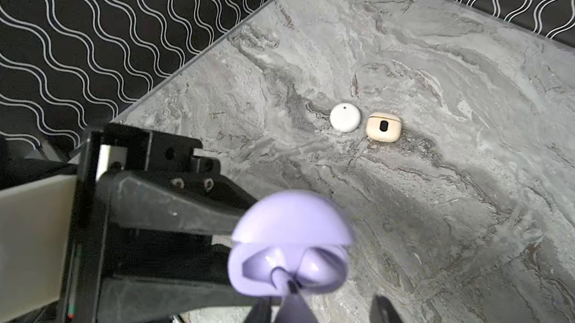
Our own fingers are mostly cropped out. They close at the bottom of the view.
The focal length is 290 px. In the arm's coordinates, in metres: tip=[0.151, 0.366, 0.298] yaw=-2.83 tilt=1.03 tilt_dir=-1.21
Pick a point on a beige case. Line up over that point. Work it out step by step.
Beige case: pixel (376, 133)
Where the gripper would land: (319, 316)
Offset right in the picture ≈ 0.066 m
Offset up in the picture ≈ 0.249 m
Picture right, in the arm's axes = (cos(yaw), sin(yaw)) = (cos(-2.83), sin(-2.83)) = (-0.952, -0.307)
Picture up, in the arm's axes = (-sin(yaw), cos(yaw)) = (0.307, -0.952)
Move = offset right * picture right + offset up * picture up = 0.066 * (-0.952, -0.307) + 0.249 * (0.307, -0.952) = (0.014, -0.257) m
New position = tip + move = (0.151, 0.366) + (0.014, -0.257) = (0.165, 0.109) m
Distance to move = sqrt(0.014^2 + (-0.257)^2) = 0.257 m
Lined up to begin with (within 0.02 m)? 0.257 >= 0.02, so no
